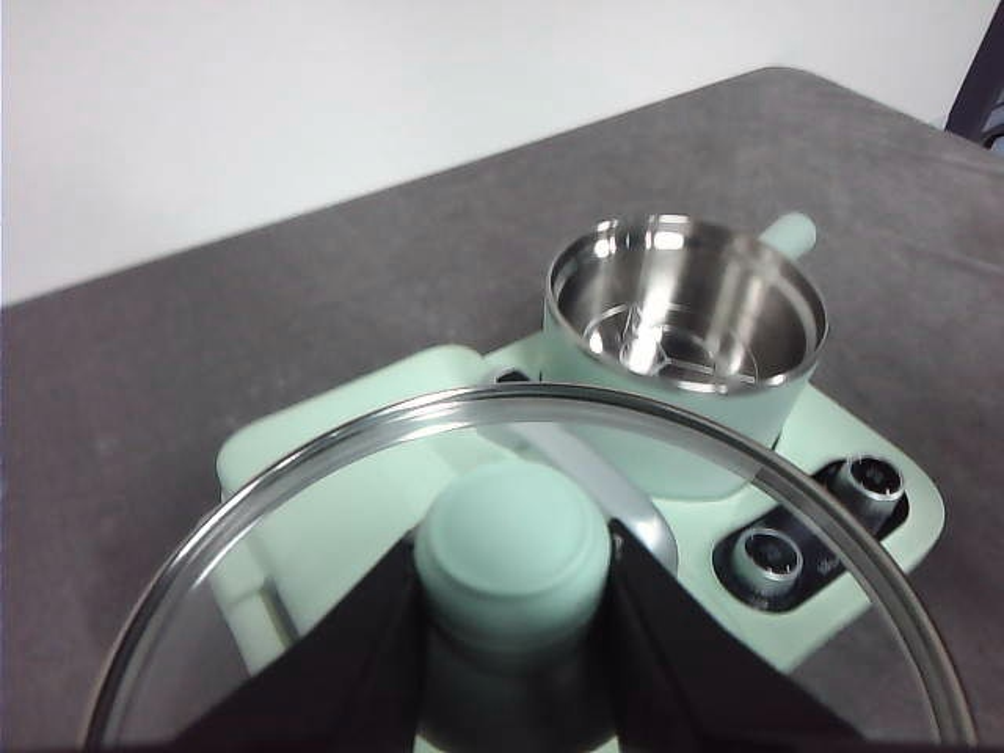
The span of the mint-green knob at (513, 542) from edge to edge is 1 in.
Looking through the camera, the mint-green knob at (513, 542) is about 4 in away.
